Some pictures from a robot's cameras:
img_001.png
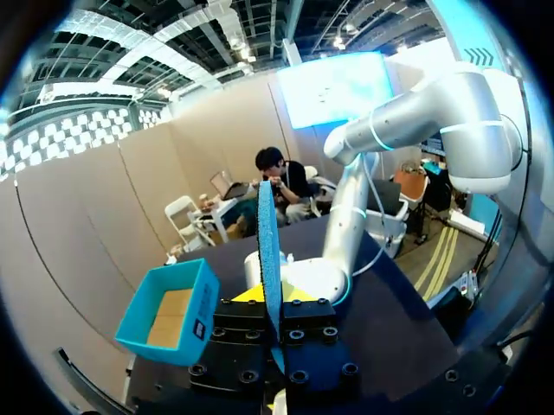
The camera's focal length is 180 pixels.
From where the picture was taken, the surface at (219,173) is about 1.94 m away.
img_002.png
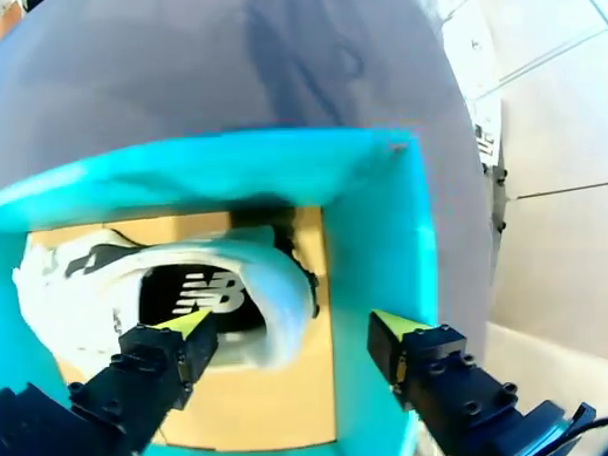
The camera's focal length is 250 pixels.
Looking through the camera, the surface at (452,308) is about 0.25 m away.
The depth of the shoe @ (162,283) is 0.15 m.
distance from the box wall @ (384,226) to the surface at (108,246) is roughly 0.18 m
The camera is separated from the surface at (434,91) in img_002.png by 0.25 m.
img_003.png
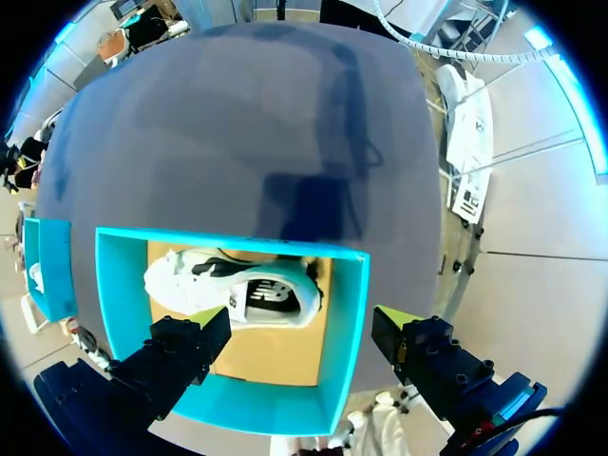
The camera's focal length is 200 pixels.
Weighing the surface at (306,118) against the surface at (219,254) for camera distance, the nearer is the surface at (219,254).
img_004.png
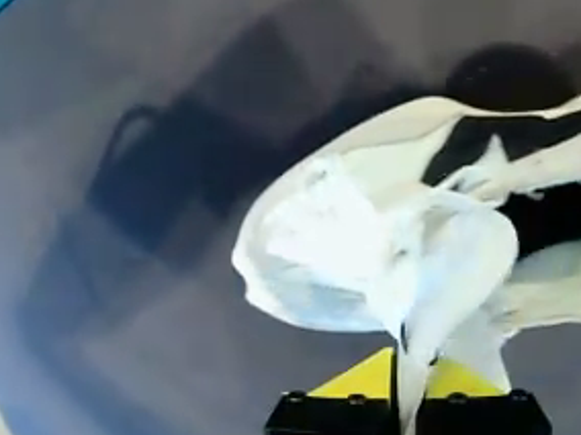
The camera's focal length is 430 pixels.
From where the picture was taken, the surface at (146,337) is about 0.35 m away.
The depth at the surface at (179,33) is 0.27 m.
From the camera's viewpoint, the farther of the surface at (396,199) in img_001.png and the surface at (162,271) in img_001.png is the surface at (396,199) in img_001.png.
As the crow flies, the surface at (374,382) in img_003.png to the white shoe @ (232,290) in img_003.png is 0.38 m.
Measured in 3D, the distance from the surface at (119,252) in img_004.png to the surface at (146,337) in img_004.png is 0.07 m.
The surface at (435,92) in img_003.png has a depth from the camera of 1.17 m.
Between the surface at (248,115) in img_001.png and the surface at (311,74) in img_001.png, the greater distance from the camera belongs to the surface at (248,115) in img_001.png.
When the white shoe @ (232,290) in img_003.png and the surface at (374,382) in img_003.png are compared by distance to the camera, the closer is the white shoe @ (232,290) in img_003.png.
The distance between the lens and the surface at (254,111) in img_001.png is 1.86 m.
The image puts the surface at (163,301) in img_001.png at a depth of 0.62 m.
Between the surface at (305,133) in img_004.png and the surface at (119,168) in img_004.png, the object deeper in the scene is the surface at (119,168) in img_004.png.
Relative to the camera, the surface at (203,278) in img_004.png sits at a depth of 0.31 m.
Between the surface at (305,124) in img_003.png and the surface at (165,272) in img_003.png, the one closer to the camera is the surface at (165,272) in img_003.png.
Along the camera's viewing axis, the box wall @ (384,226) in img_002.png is 0.11 m out.
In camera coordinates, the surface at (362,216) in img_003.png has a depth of 0.34 m.
